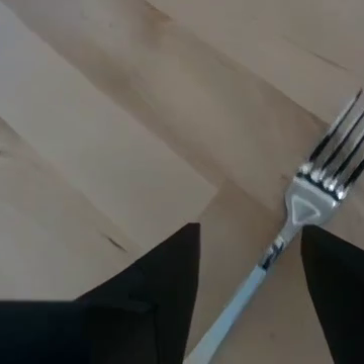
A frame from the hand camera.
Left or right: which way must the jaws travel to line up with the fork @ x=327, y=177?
right
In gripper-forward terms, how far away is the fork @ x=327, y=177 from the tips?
1.2in
